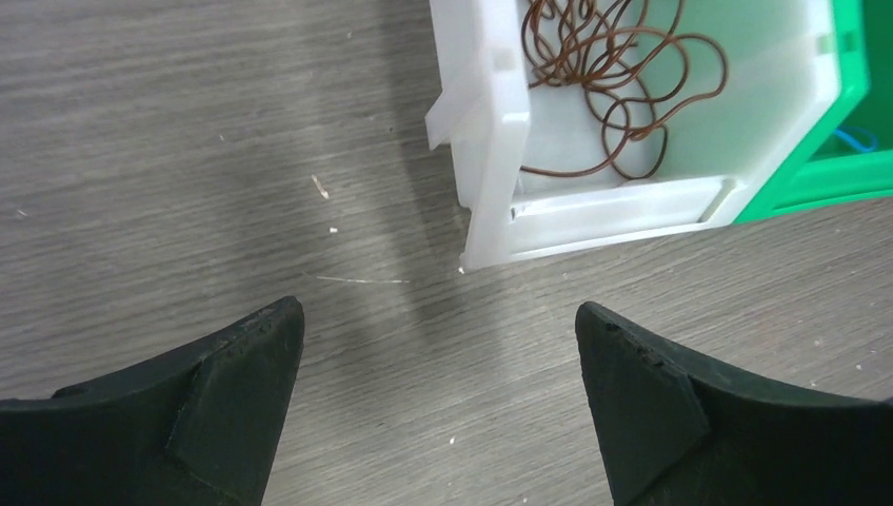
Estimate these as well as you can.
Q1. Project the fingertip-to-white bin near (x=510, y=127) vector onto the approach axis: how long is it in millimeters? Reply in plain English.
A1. I'd say 20 mm.

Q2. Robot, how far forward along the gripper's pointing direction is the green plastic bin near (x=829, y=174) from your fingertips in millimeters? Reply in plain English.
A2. Estimated 66 mm.

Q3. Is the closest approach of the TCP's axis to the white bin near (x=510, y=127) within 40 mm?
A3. no

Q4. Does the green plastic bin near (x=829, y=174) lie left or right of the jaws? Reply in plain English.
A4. Hmm, right.

